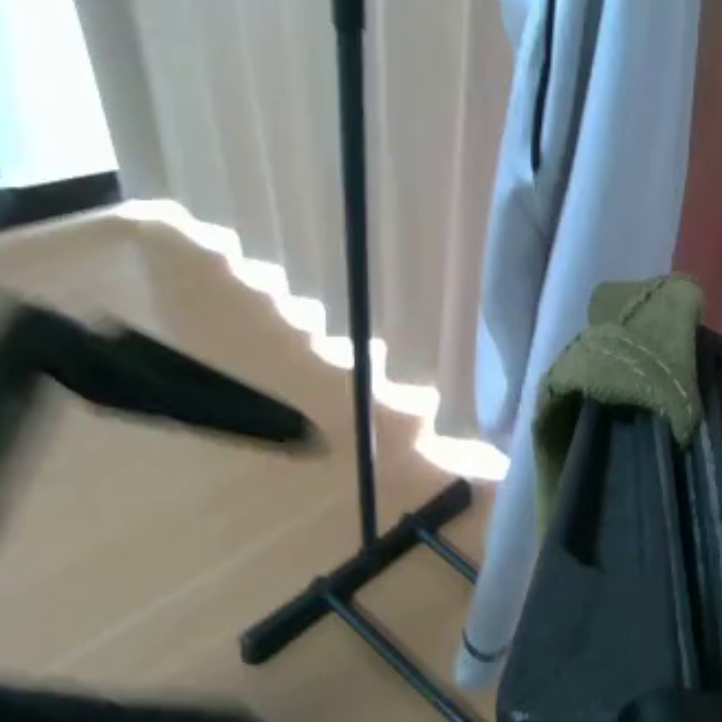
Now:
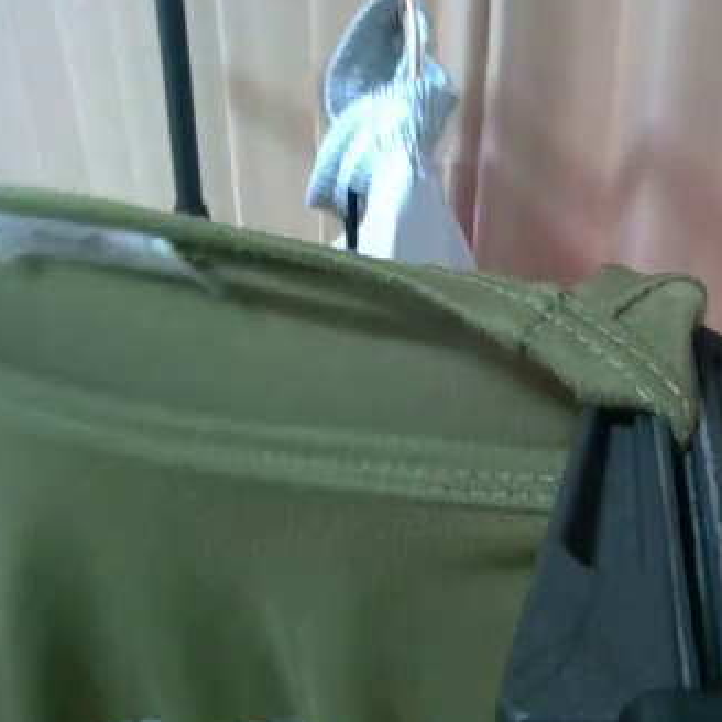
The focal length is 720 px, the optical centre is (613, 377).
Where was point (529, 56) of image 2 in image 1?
out of view
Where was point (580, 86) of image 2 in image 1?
out of view
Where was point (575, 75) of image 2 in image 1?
out of view
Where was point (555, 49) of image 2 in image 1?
out of view
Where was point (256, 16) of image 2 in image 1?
out of view
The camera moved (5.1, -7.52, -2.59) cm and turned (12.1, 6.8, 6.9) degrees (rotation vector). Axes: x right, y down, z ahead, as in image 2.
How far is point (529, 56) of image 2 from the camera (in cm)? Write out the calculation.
Match in image 1: out of view, so can't triangulate
Depth ~ 57.7 cm
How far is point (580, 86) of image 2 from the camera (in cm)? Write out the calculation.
Match in image 1: out of view, so can't triangulate
Depth ~ 57.4 cm
